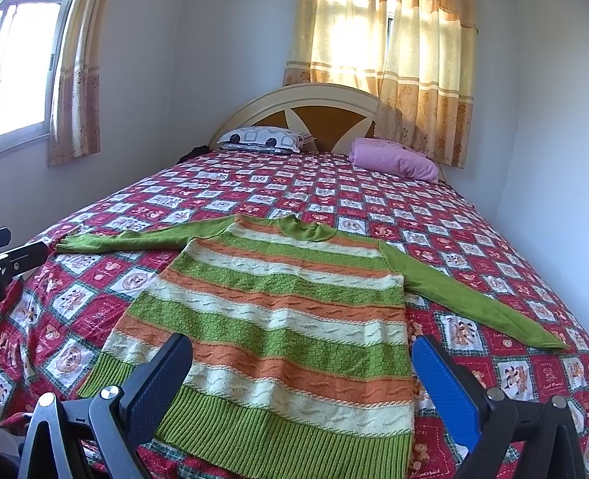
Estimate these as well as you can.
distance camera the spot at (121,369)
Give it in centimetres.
approx. 25.1 cm

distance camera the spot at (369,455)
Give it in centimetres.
approx. 18.4 cm

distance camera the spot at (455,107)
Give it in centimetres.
approx. 157.3 cm

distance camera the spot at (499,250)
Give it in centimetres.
approx. 67.3 cm

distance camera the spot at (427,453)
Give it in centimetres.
approx. 18.0 cm

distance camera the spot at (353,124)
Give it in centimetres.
approx. 183.4 cm

